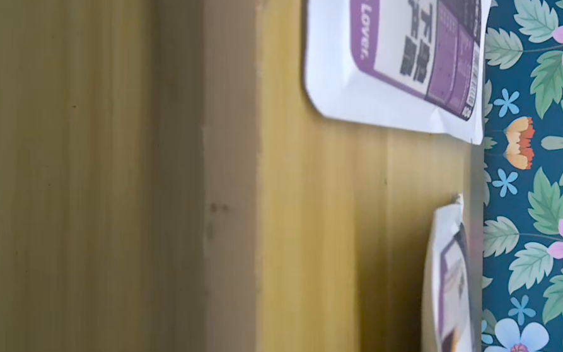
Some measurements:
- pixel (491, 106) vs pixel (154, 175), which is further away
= pixel (491, 106)
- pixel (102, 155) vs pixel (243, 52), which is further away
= pixel (102, 155)
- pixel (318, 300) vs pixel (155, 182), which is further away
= pixel (155, 182)
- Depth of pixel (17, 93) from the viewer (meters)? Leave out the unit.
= 0.226
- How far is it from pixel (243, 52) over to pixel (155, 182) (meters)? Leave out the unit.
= 0.216
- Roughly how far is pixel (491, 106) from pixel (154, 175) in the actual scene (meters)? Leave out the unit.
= 0.393
